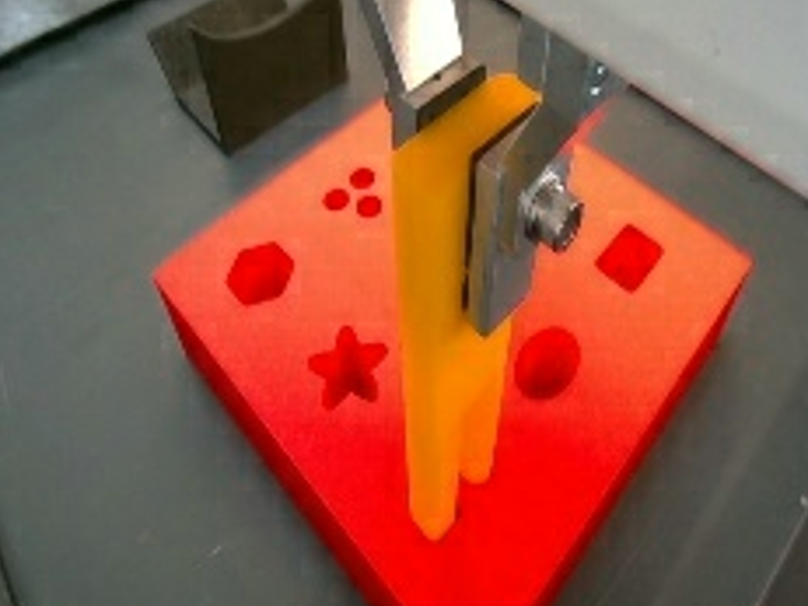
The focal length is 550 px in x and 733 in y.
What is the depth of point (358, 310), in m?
0.278
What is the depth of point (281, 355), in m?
0.265
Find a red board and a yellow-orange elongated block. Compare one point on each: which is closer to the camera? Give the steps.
Red board: pixel (295, 334), depth ~ 27.1 cm
Yellow-orange elongated block: pixel (452, 373), depth ~ 15.9 cm
Compare the depths: 15.9 < 27.1
Closer: yellow-orange elongated block
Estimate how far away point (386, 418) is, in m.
0.248
